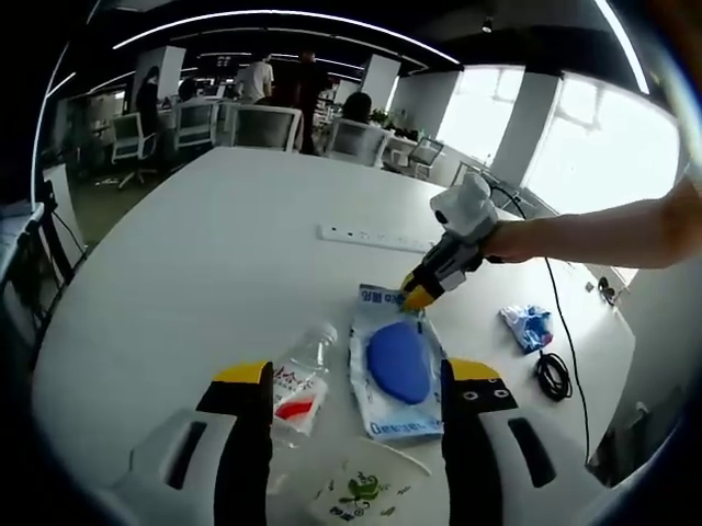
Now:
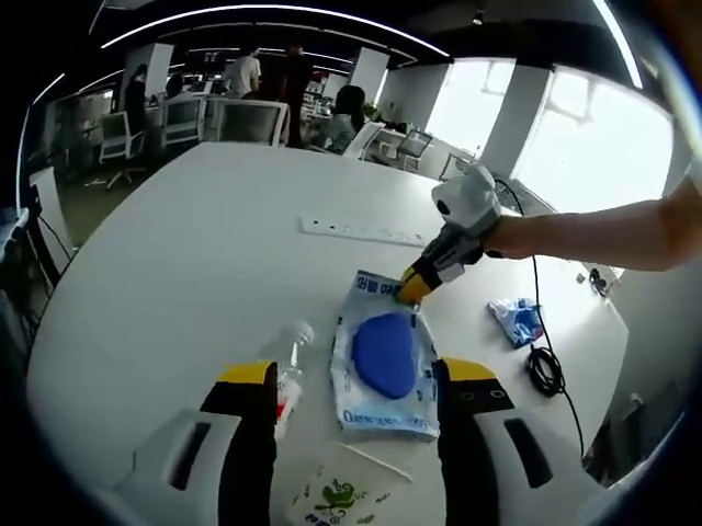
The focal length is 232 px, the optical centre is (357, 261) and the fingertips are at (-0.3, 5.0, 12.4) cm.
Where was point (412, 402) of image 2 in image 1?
[431, 405]
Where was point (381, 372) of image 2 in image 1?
[397, 379]
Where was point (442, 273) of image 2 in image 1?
[444, 281]
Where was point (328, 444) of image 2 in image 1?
[353, 439]
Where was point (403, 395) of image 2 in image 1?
[421, 399]
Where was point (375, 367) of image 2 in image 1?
[392, 375]
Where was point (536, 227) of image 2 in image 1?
[535, 230]
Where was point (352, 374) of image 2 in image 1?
[372, 384]
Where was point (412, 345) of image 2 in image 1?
[422, 351]
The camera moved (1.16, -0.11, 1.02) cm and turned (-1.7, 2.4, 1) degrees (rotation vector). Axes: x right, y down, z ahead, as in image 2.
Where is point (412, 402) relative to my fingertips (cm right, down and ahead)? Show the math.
Same point in image 1: (431, 405)
Lens distortion: too large to triangulate
Depth ~ 20.9 cm
Right of the camera ~ 5.9 cm
Down from the camera ~ 15.1 cm
Offset = (right, down, depth) - fingertips = (5.9, 15.1, 20.9) - (-0.3, 5.0, 12.4) = (6.2, 10.1, 8.5) cm
Between the fingers? no
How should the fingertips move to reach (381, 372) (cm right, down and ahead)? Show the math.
Same point in image 1: (397, 379)
Lens distortion: small
With the camera's turn undone = (397, 379) rotated by (1.7, -2.4, -1) degrees = (389, 369)
Shift in x = 389 - 381 = 8 px, too small to triangulate
Depth ~ 22.5 cm
Right of the camera ~ 2.5 cm
Down from the camera ~ 11.7 cm
Offset = (right, down, depth) - fingertips = (2.5, 11.7, 22.5) - (-0.3, 5.0, 12.4) = (2.8, 6.7, 10.1) cm
Between the fingers? no
